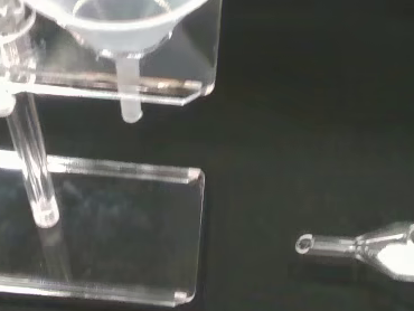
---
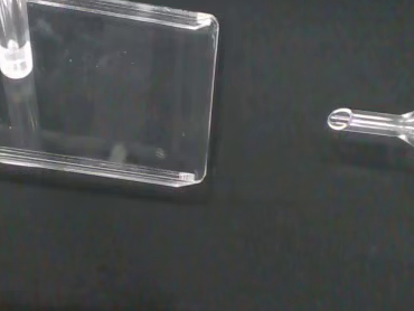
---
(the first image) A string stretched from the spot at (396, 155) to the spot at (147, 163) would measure 0.174 m.
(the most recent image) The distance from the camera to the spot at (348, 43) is 0.375 m.
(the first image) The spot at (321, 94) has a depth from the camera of 0.517 m.
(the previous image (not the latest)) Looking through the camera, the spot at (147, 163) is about 0.469 m away.
